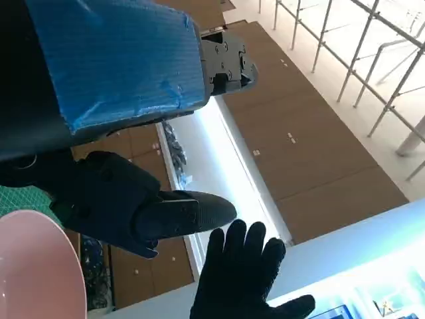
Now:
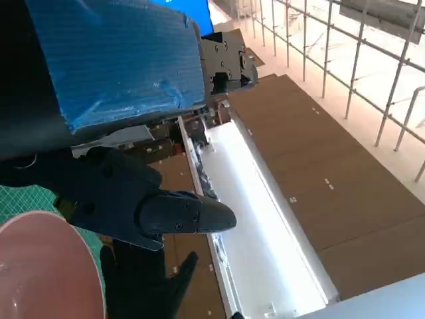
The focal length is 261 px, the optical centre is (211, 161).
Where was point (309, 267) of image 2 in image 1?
[267, 215]
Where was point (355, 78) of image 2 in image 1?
[326, 30]
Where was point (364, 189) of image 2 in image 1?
[323, 143]
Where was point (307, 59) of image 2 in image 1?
[279, 5]
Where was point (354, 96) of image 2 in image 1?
[323, 49]
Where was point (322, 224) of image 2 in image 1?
[282, 176]
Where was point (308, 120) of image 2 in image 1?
[276, 72]
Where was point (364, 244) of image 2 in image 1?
[318, 194]
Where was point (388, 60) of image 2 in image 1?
[359, 11]
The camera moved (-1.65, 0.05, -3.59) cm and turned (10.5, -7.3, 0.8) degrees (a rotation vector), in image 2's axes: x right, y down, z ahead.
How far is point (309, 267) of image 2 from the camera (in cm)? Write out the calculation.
Same point in image 1: (267, 215)
Lens distortion: small
Without the rotation = (267, 215) rotated by (-10.5, 7.3, -0.8) degrees = (309, 270)
Shift in y = 270 - 267 = 3 px, too small to triangulate
Depth by eye ≈ 178.2 cm
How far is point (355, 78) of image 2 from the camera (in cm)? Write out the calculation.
Same point in image 1: (326, 30)
Lens distortion: small
Without the rotation = (326, 30) rotated by (-10.5, 7.3, -0.8) degrees = (356, 77)
Shift in x = 356 - 355 = 1 px, too small to triangulate
Depth by eye ≈ 302.2 cm
